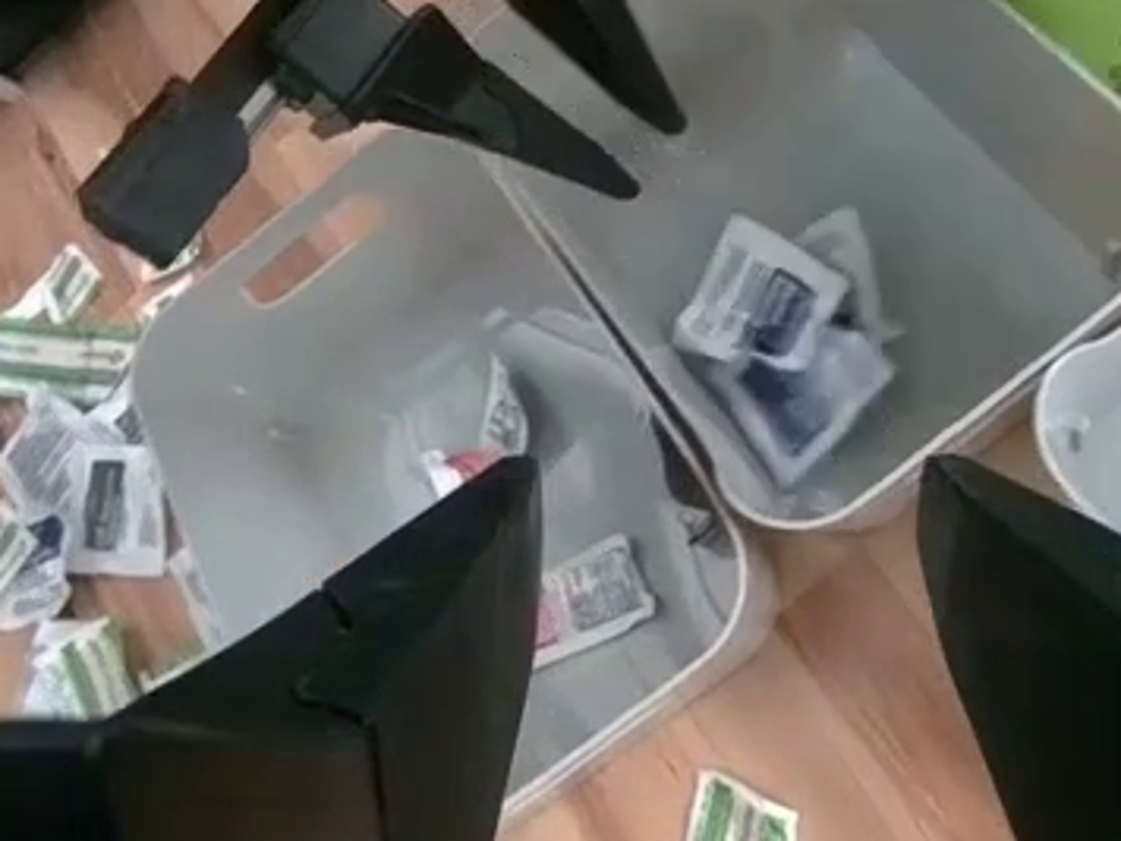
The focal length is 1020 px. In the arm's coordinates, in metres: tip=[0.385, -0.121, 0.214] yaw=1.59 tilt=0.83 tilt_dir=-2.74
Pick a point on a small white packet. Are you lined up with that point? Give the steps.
Small white packet: pixel (766, 300)
Going straight down, the gripper lands at: (967, 650)
Offset right in the picture ≈ -0.049 m
Offset up in the picture ≈ 0.109 m
Picture right, in the arm's axes = (cos(yaw), sin(yaw)) = (cos(1.59), sin(1.59)) = (-0.019, 1.000)
Picture up, in the arm's axes = (-sin(yaw), cos(yaw)) = (-1.000, -0.019)
Move = offset right × picture right + offset up × picture up = -0.049 × (-0.019, 1.000) + 0.109 × (-1.000, -0.019) = (-0.108, -0.051) m
Target = tip + move = (0.385, -0.121) + (-0.108, -0.051) = (0.277, -0.172) m
Length of the move = √((-0.108)² + (-0.051)²) = 0.119 m
Lined up (within 0.02 m)? 0.119 ≥ 0.02, so no
